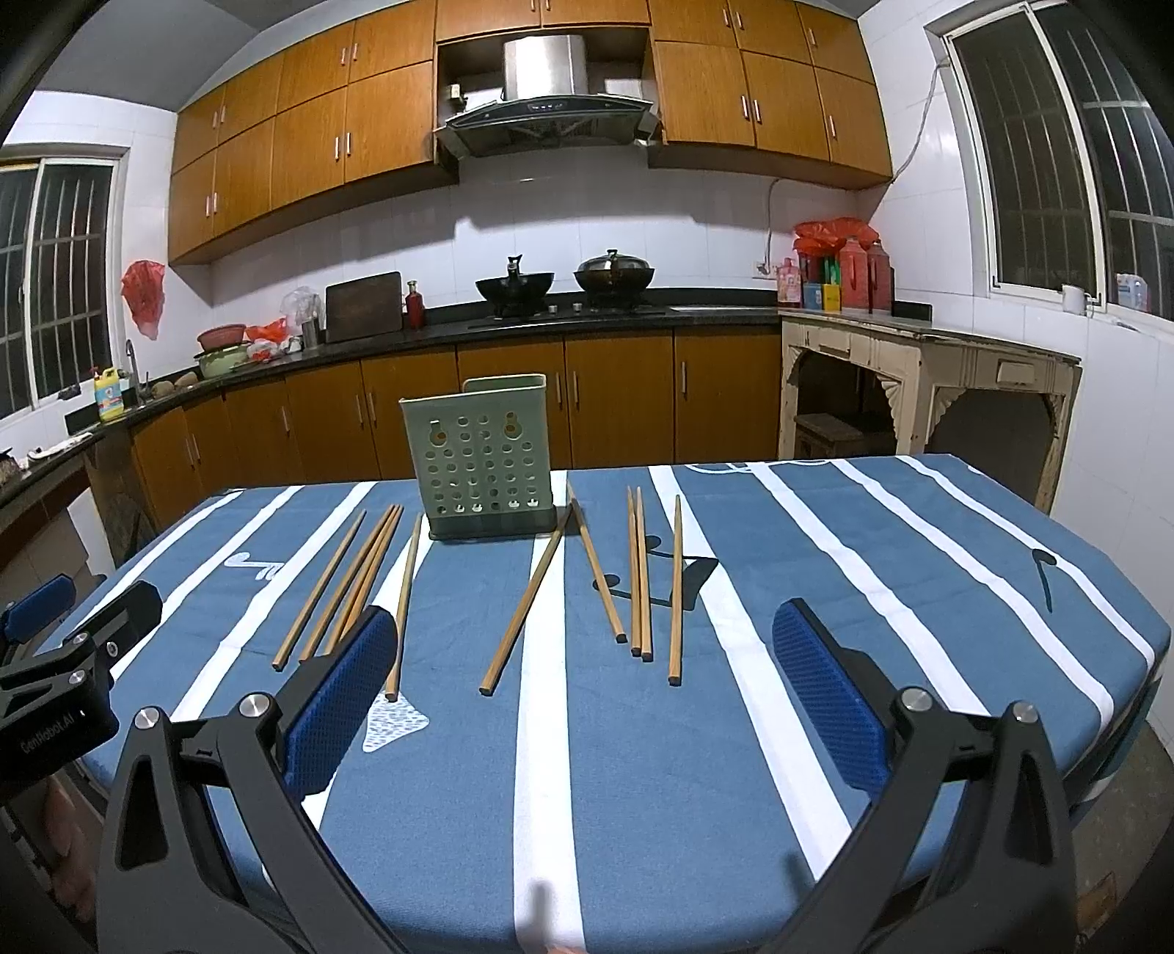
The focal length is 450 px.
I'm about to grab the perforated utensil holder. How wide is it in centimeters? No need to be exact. ~13 cm
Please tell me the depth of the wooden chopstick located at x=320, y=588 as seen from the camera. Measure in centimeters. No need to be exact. ~34 cm
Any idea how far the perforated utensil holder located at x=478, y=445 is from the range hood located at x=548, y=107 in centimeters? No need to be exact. ~158 cm
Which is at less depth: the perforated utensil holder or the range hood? the perforated utensil holder
